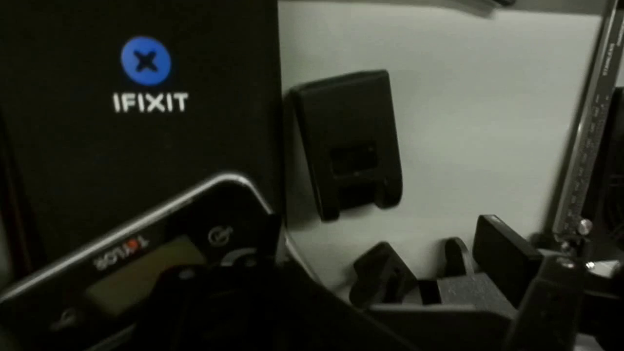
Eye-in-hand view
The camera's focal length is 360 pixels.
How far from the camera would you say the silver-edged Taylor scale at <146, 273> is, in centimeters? 18.7 cm
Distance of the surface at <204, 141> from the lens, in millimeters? 181 mm
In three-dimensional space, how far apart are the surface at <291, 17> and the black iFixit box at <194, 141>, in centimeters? 8.8 cm
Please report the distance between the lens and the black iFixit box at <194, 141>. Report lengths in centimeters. 18.0 cm
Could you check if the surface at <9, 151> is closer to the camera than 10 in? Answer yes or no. yes
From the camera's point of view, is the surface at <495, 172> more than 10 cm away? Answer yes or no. yes
